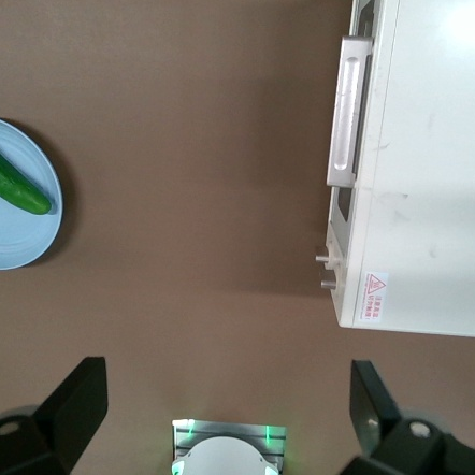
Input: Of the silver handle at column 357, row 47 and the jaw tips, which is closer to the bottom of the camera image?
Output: the jaw tips
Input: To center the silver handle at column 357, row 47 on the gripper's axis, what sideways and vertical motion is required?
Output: right by 9.0 cm / up by 17.3 cm
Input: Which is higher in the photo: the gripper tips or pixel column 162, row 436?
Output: the gripper tips
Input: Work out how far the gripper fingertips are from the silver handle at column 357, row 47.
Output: 29.9 cm
